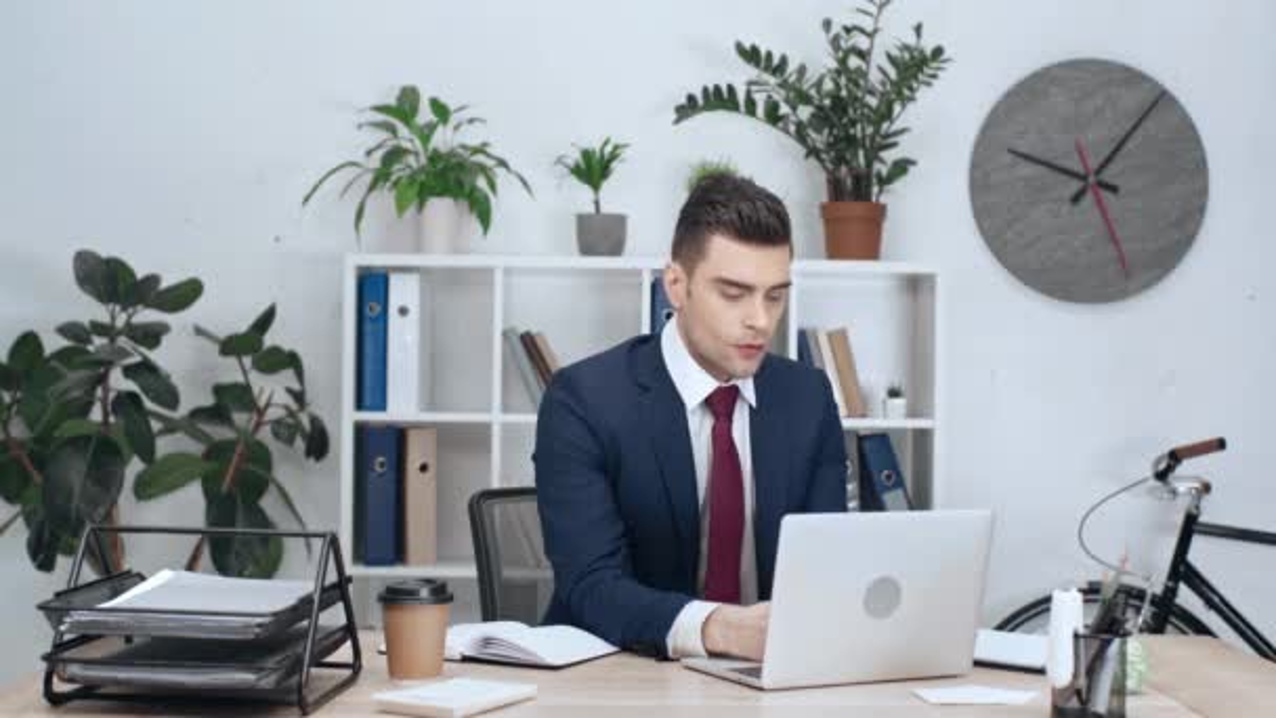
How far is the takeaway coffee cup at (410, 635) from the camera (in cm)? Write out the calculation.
Edges: (415, 577), (415, 680)
Real span ≈ 12.1 cm
Span in the image = 680 - 577 = 103 px
Focal length ≈ 1430 px
Distance from the camera = focal length * real span / span in the image = 1430 * 12.1 / 103 = 168.0 cm
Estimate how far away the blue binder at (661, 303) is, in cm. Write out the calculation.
Edges: (660, 274), (660, 331)
Real span ≈ 13.7 cm
Span in the image = 331 - 274 = 57 px
Distance from the camera = focal length * real span / span in the image = 1430 * 13.7 / 57 = 343.7 cm
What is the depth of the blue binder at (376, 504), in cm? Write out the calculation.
Edges: (379, 425), (378, 565)
Real span ≈ 33.1 cm
Span in the image = sqrt((379 - 378)^2 + (565 - 425)^2) = 140 px
Distance from the camera = focal length * real span / span in the image = 1430 * 33.1 / 140 = 338.1 cm
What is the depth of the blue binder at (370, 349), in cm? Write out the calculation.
Edges: (373, 270), (370, 411)
Real span ≈ 33.4 cm
Span in the image = sqrt((373 - 370)^2 + (411 - 270)^2) = 141 px
Distance from the camera = focal length * real span / span in the image = 1430 * 33.4 / 141 = 338.7 cm
